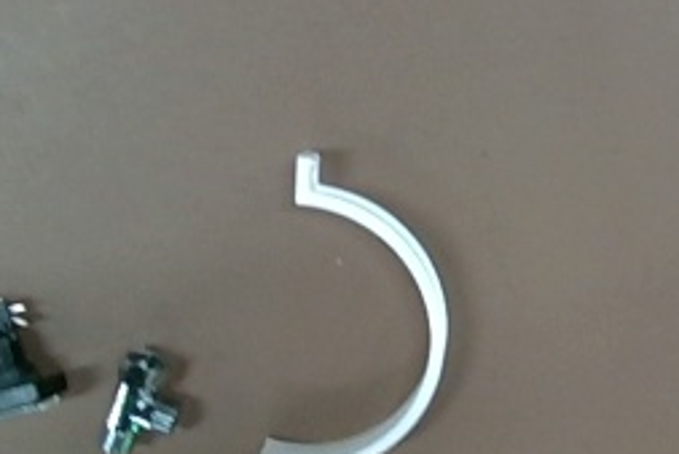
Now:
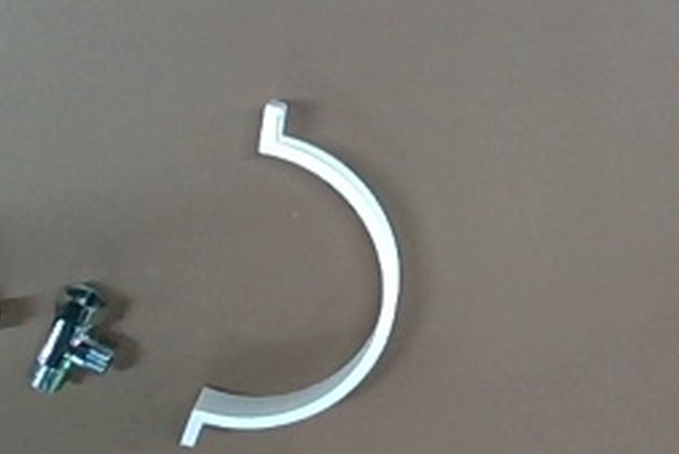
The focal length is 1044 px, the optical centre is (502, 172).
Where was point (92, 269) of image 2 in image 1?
[150, 333]
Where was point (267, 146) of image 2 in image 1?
[303, 196]
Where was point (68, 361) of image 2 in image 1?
[135, 424]
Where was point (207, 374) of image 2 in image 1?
[269, 426]
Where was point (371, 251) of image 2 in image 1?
[415, 289]
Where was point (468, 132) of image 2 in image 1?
[499, 164]
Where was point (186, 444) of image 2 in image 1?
out of view
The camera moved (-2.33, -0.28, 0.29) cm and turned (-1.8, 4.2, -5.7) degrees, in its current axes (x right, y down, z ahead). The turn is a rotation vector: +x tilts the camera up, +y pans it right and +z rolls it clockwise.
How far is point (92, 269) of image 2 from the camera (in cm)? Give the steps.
Same point in image 1: (150, 333)
Lens distortion: small
Corrected for the turn = (150, 333) rotated by (1.8, -4.2, 5.7) degrees = (51, 263)
Disparity in x = 51 − 92 = -41 px
Pixels from centre = 51 − 502 = -451 px
Depth = (focal length × move right − pixels from centre × move ahead) / disparity = (1044 × (-2.33) − (-451) × 0.29) / (-41) = (-2432.52 − (-130.79)) / (-41) = -2301.73 / (-41) = 56.1 cm
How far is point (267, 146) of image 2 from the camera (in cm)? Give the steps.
Same point in image 1: (303, 196)
Lens distortion: small
Corrected for the turn = (303, 196) rotated by (1.8, -4.2, 5.7) degrees = (223, 139)
Disparity in x = 223 − 267 = -44 px
Pixels from centre = 223 − 502 = -279 px
Depth = (focal length × move right − pixels from centre × move ahead) / disparity = (1044 × (-2.33) − (-279) × 0.29) / (-44) = (-2432.52 − (-80.91)) / (-44) = -2351.61 / (-44) = 53.4 cm
